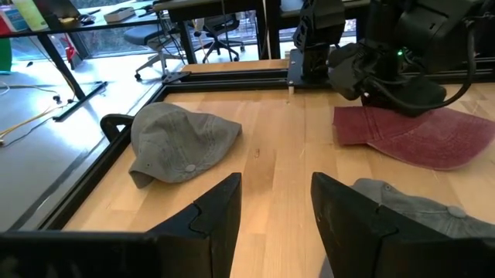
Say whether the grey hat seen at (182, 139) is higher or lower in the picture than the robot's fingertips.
higher
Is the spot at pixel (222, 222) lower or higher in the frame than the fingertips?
lower
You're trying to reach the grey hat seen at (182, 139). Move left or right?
left
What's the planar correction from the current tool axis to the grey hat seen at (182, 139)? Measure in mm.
left 127 / down 90
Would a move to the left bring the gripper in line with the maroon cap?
nope
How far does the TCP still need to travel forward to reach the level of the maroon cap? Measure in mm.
237
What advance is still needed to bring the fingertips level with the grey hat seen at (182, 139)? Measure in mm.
313
